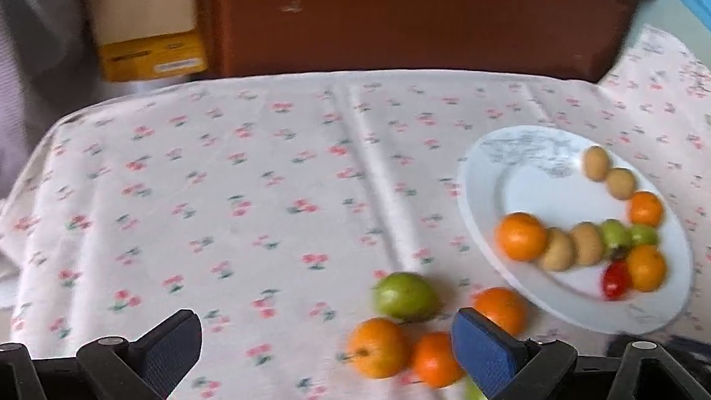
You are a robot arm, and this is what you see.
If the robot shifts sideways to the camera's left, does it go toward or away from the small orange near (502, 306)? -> away from
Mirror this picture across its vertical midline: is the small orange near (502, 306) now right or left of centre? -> left
